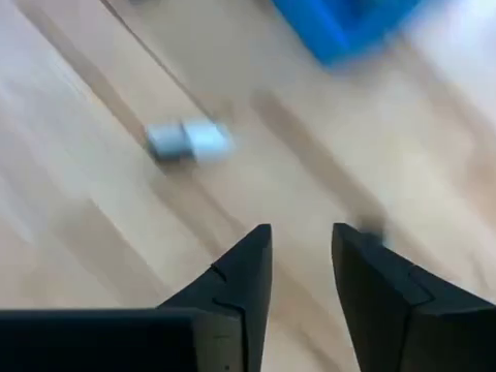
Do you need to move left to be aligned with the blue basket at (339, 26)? No
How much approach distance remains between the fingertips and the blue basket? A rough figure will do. Approximately 10 cm
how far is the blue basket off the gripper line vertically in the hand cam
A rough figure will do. 7 cm up
